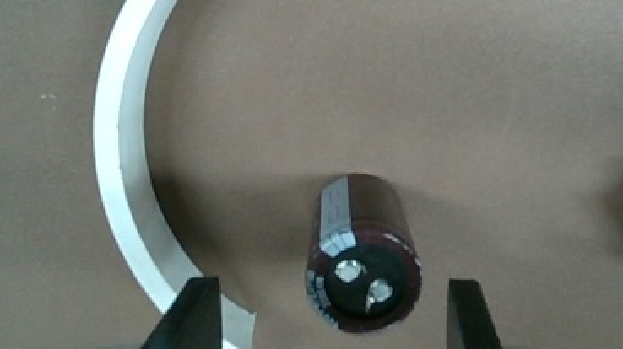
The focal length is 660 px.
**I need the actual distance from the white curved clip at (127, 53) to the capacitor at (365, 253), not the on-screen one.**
82 mm

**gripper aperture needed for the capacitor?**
27 mm

